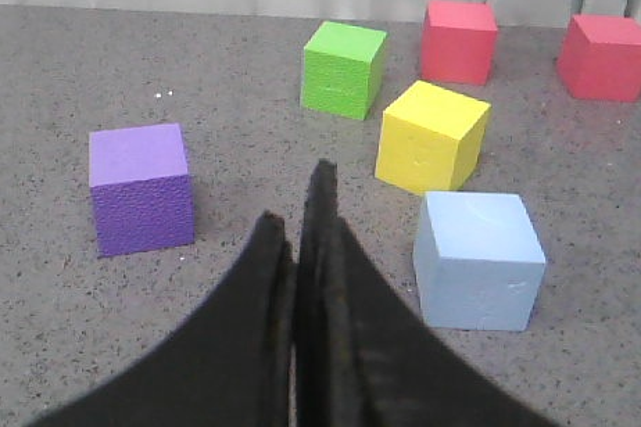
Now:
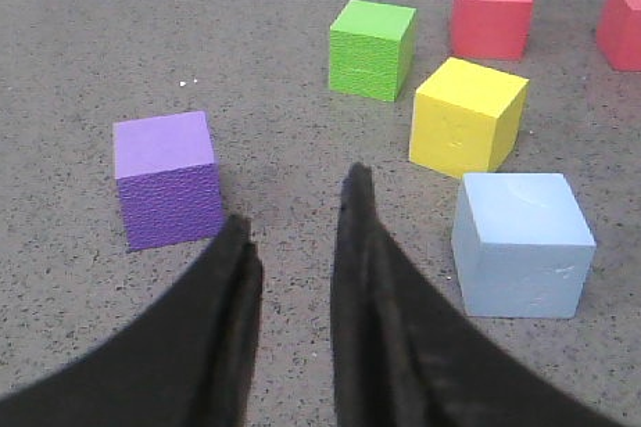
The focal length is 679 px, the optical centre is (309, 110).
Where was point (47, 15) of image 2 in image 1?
[25, 23]
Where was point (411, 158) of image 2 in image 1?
[377, 175]
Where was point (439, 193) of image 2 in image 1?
[403, 209]
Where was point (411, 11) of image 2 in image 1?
[382, 34]
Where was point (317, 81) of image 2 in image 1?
[289, 97]
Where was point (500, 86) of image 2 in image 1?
[464, 109]
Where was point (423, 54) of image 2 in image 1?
[393, 76]
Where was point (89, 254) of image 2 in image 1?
[60, 259]
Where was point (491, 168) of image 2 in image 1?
[453, 187]
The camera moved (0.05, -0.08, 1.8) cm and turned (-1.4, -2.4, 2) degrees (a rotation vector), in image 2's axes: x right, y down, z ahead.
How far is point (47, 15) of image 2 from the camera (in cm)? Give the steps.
Same point in image 1: (25, 23)
Lens distortion: small
With the camera's turn undone = (25, 23) rotated by (1.4, 2.4, -2) degrees = (54, 17)
Disparity in x = 54 - 47 = 7 px, too small to triangulate
Estimated depth ≈ 71.3 cm
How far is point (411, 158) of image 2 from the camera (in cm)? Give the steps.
Same point in image 1: (377, 175)
Lens distortion: small
With the camera's turn undone = (377, 175) rotated by (1.4, 2.4, -2) degrees = (408, 156)
Disparity in x = 408 - 411 = -3 px, too small to triangulate
Estimated depth ≈ 50.6 cm
